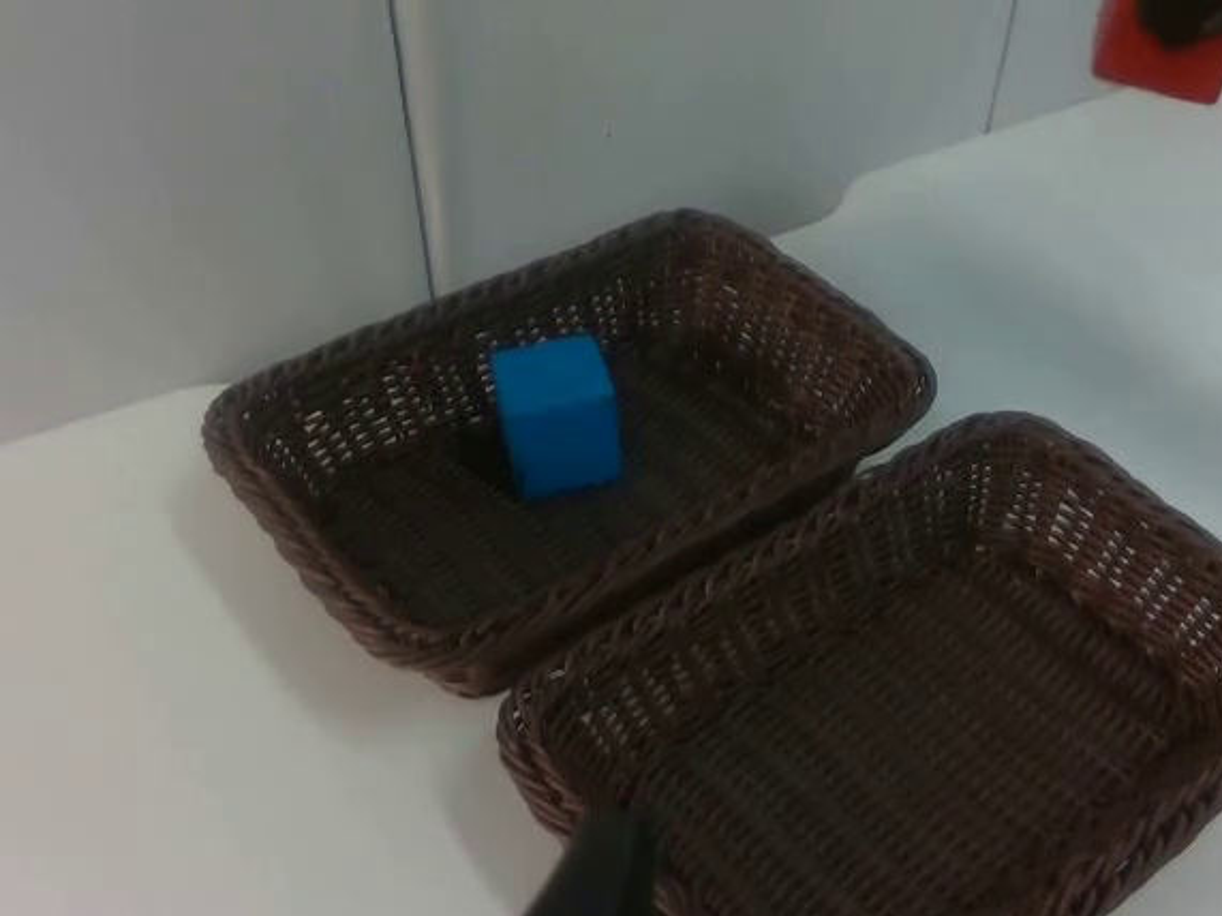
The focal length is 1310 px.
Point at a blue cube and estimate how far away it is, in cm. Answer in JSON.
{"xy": [553, 386], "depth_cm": 58.2}
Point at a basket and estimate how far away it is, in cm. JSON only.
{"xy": [914, 733], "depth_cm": 53.4}
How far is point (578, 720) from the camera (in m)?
0.493
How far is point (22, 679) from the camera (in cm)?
55.0
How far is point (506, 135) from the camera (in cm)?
68.0
